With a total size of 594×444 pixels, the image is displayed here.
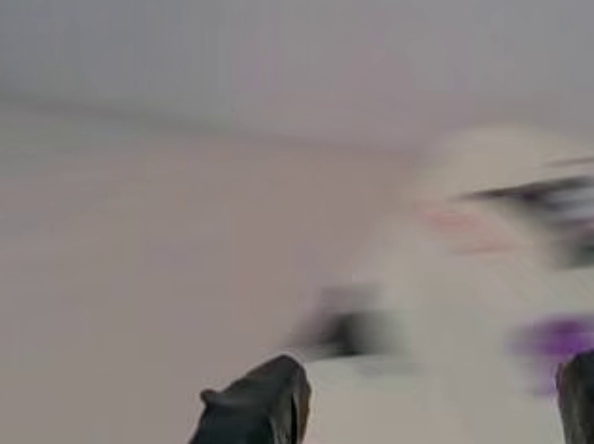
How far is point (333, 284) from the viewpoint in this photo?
2.656 feet

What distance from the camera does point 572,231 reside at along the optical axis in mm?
817

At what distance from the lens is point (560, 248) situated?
0.79 meters

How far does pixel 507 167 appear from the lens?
928mm

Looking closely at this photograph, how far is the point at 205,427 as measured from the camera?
8.1cm

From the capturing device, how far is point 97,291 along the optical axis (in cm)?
82.9

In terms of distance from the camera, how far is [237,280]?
0.82 metres

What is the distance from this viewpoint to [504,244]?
2.620 feet

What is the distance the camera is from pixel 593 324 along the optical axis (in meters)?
0.67
